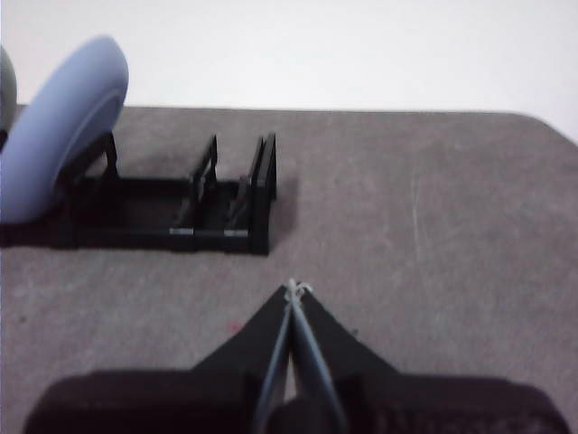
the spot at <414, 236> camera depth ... 40.6 centimetres
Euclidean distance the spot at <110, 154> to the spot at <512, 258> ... 41.7 centimetres
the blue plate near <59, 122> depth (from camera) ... 30.1 centimetres
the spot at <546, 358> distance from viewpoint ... 28.4 centimetres
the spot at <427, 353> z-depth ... 28.6 centimetres
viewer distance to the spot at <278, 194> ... 47.6 centimetres
